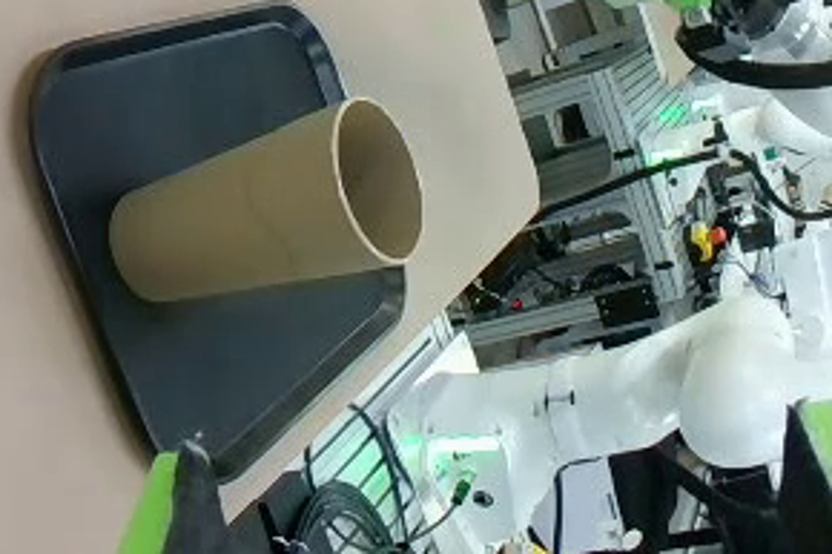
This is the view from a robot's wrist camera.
**How much jaw opening does the cup near (319,199) require? No need to be exact.**
It measures about 7 cm.

**I'd like the real length of the cup near (319,199), please. No need to be exact.**
Probably 17 cm.

**Estimate, in the real 3D scene, the distance from the cup near (319,199) to the black tray near (127,107). No need to be exact.**
Approximately 18 cm.

**nearer the camera? the black tray or the cup near (319,199)**
The nearer one is the cup.

